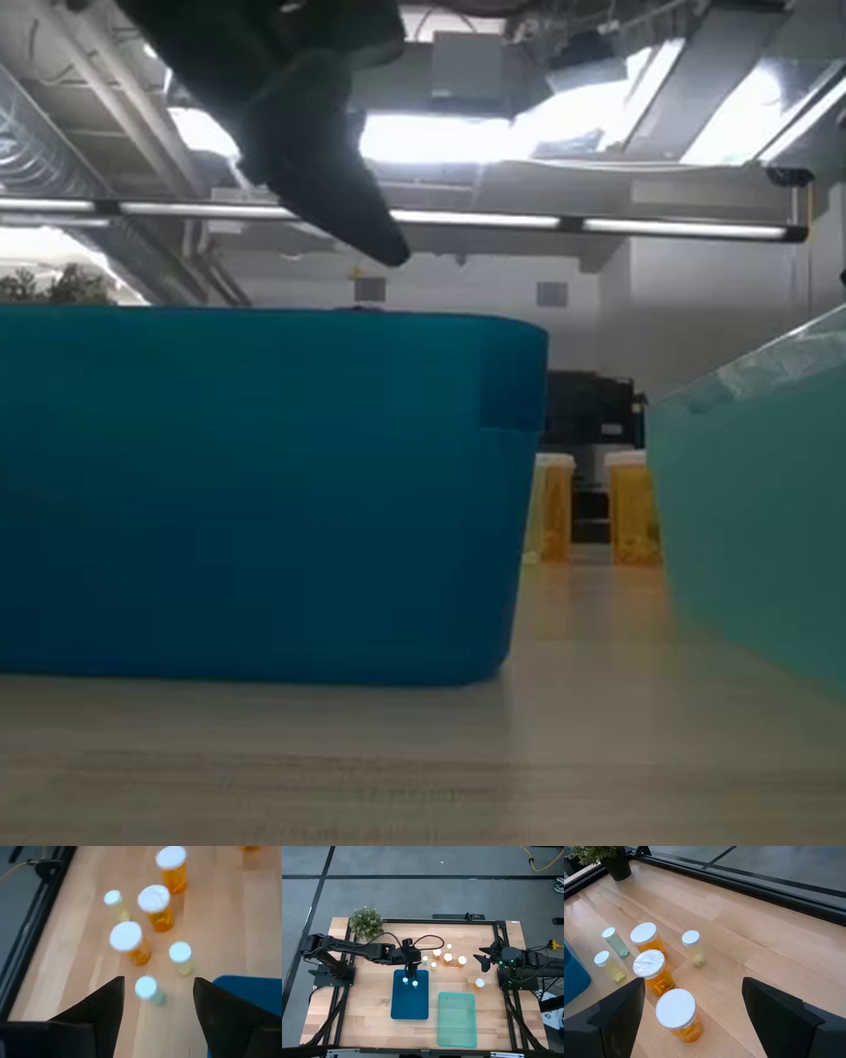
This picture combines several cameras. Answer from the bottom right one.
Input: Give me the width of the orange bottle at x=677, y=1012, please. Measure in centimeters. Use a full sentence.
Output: To grasp the orange bottle at x=677, y=1012, the gripper must open about 4.4 centimeters.
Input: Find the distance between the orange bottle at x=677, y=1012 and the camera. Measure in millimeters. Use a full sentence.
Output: Measured from the camera, the orange bottle at x=677, y=1012 is 213 millimeters away.
